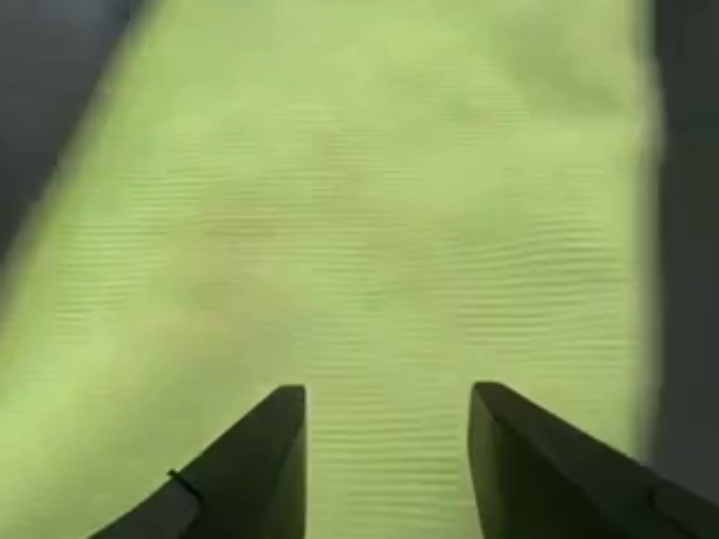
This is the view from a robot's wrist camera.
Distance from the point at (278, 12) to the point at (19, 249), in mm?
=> Approximately 104 mm
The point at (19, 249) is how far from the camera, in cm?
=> Approximately 19.5 cm
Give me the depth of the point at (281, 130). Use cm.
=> Approximately 19.8 cm
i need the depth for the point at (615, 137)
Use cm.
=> Approximately 17.8 cm
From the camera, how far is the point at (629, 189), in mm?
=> Approximately 169 mm
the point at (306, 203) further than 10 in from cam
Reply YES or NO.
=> NO
